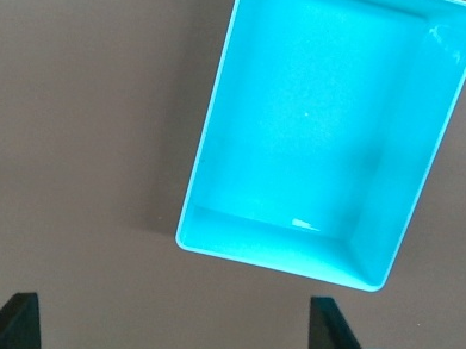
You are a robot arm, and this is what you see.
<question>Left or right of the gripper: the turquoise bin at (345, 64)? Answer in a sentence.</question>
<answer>With respect to the fingers, the turquoise bin is located on the right.</answer>
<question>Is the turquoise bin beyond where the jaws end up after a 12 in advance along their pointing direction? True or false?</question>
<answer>True</answer>
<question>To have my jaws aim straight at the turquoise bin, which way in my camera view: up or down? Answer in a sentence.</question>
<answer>To point straight at the turquoise bin, the robot's hand shifts in its camera picture up.</answer>
